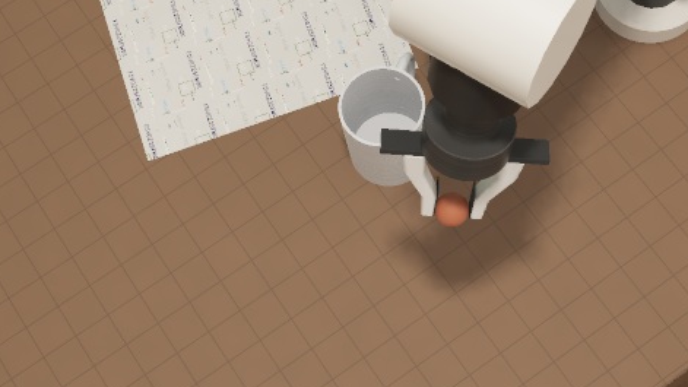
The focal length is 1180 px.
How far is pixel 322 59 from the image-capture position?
1246 millimetres

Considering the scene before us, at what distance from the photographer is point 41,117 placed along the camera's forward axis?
4.123 ft

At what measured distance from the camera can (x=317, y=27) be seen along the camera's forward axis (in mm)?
1258

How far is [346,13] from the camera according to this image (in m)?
1.260

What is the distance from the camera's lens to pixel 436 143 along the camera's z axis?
30.85 inches

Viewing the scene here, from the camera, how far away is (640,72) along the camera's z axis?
3.951 ft

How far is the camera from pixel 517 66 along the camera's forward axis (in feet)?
2.171

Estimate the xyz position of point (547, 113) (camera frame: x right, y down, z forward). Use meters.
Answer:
(0.209, -0.083, 1.200)

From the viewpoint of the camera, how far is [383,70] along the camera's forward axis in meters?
1.116

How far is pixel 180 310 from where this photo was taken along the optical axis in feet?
3.848

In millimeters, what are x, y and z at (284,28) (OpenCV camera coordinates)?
(-64, -177, 1262)

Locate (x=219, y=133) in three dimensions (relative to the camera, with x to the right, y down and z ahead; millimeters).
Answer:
(-129, -62, 1230)
